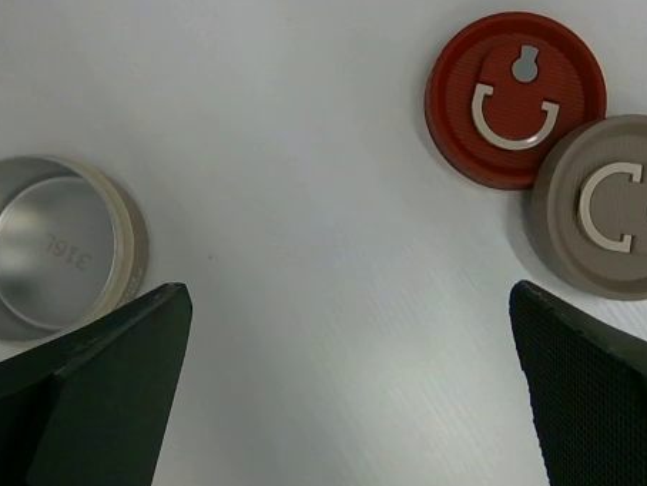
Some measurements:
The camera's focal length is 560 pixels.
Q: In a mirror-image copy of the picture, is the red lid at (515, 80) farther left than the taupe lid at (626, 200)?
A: no
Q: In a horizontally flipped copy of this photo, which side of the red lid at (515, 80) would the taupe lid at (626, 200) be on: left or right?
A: left
